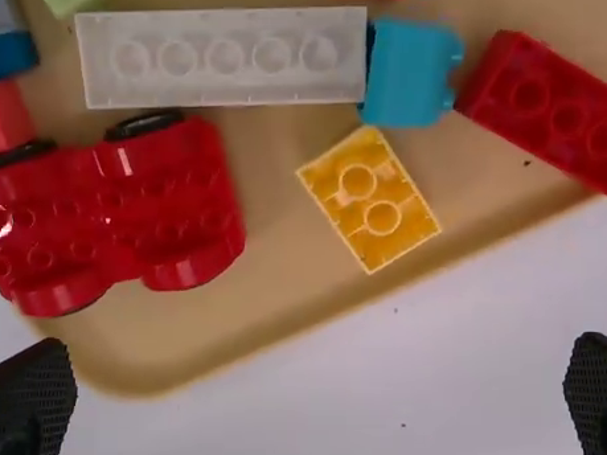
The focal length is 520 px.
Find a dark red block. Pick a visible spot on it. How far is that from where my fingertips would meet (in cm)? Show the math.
Where the fingertips would meet: pixel (322, 365), depth ~ 9.5 cm
Dark red block: pixel (561, 111), depth ~ 17.7 cm
Forward = object depth - fingertip depth = 17.7 - 9.5 = 8.2 cm
Right of the fingertips ~ 8.3 cm
Down from the fingertips ~ -5.7 cm
Distance = sqrt(forward**2 + right**2 + down**2) = sqrt(8.2**2 + 8.3**2 + (-5.7)**2) = 13.0 cm
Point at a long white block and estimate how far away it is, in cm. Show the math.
Position in the image: (225, 57)
Opposite edges: (220, 10), (222, 106)
Size in pixels = sqrt((222 - 220)**2 + (106 - 10)**2) = 96 px
True size ~ 3.3 cm
Depth = focal length * true size / size in pixels = 520 * 3.3 / 96 = 17.9 cm
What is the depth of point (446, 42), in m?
0.168
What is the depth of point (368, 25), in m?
0.179
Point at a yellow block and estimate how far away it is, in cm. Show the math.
Position in the image: (369, 200)
Opposite edges: (335, 147), (404, 254)
Size in pixels = sqrt((404 - 335)**2 + (254 - 147)**2) = 127 px
True size ~ 4.7 cm
Depth = focal length * true size / size in pixels = 520 * 4.7 / 127 = 19.2 cm
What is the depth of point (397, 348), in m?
0.231
